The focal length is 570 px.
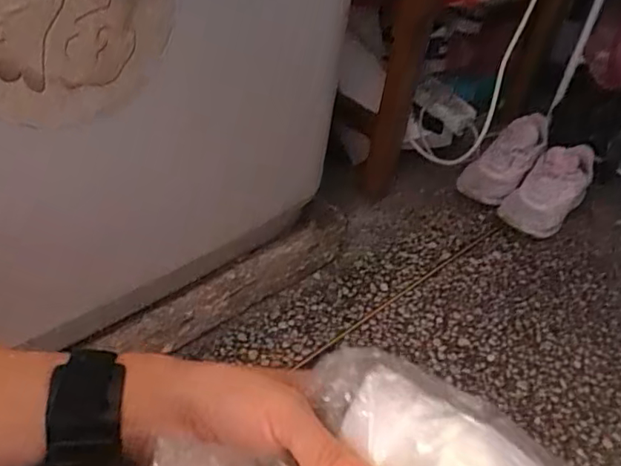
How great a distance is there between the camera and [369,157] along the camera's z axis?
1.084 meters

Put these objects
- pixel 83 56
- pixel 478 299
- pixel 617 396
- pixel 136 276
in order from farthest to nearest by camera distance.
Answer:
pixel 478 299
pixel 617 396
pixel 136 276
pixel 83 56

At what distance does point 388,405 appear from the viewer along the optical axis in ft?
0.961

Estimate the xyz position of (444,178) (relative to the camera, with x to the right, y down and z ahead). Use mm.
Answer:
(255, -104, 1095)

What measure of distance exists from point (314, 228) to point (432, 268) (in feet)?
0.741

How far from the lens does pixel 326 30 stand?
0.390 m

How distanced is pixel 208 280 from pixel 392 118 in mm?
461

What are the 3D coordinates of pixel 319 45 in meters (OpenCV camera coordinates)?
(0.007, -0.139, 0.425)

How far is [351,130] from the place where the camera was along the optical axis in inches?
40.10

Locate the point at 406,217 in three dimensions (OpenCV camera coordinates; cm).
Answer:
(16.9, -2.7, 101.4)

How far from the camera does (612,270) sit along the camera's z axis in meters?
0.966

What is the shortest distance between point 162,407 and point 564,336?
71.2 cm

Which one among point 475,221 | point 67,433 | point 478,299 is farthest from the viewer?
point 475,221

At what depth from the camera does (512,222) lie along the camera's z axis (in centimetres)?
100.7

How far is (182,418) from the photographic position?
11.83 inches

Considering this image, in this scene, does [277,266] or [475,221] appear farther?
[475,221]

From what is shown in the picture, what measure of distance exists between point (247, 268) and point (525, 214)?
20.87 inches

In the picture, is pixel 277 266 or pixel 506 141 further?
pixel 506 141

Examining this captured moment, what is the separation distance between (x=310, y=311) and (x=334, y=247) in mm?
128

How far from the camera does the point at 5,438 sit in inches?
11.14

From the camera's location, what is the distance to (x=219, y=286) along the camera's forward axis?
2.462 ft

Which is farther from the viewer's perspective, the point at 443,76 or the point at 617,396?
the point at 443,76

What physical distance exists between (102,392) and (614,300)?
0.856 m
